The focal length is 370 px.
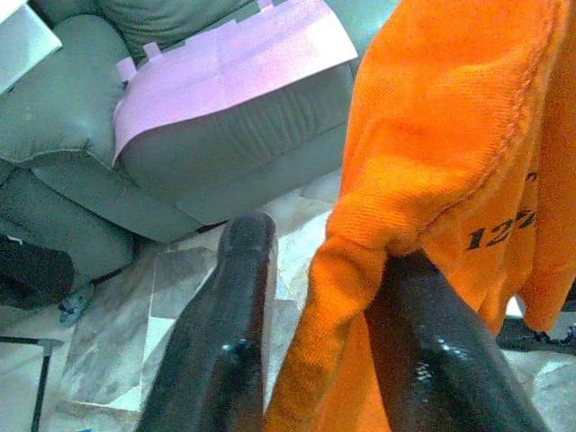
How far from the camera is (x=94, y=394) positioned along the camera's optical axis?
98.2 cm

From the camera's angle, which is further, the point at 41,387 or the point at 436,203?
the point at 41,387

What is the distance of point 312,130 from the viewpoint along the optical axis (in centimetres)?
85.4

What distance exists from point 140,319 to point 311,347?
111.2cm

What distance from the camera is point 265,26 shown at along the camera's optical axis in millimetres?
902

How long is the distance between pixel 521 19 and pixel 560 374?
828mm

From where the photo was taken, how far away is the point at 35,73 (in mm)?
878

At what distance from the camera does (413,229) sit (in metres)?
0.068

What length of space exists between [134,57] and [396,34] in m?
1.154

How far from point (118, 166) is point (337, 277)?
2.753 feet

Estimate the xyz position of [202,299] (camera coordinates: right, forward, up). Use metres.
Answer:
(-0.016, 0.065, -0.015)

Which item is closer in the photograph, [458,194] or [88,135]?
[458,194]

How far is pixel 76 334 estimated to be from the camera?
43.90 inches

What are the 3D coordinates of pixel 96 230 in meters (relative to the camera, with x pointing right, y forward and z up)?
(-0.518, 0.975, -0.046)

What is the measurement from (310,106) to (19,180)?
668 mm

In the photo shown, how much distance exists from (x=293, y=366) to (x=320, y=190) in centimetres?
101.4

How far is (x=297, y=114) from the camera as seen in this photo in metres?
0.806

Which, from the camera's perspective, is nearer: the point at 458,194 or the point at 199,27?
the point at 458,194

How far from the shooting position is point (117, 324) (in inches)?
42.31

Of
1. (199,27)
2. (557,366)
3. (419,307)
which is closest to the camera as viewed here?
(419,307)

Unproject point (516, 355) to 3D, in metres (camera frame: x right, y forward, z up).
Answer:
(0.441, 0.701, -0.275)

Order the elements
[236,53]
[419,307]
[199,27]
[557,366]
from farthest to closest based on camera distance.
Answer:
[199,27] > [236,53] > [557,366] > [419,307]

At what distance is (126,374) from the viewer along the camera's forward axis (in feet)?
3.201
